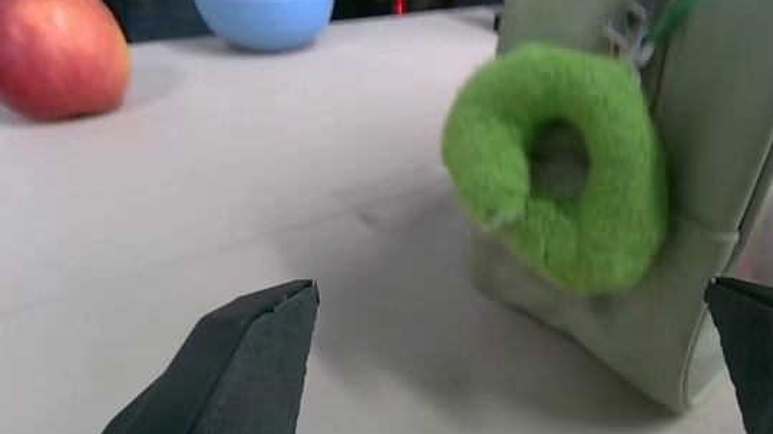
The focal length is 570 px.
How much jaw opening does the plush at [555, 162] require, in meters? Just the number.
0.050
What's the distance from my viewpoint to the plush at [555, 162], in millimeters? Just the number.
149
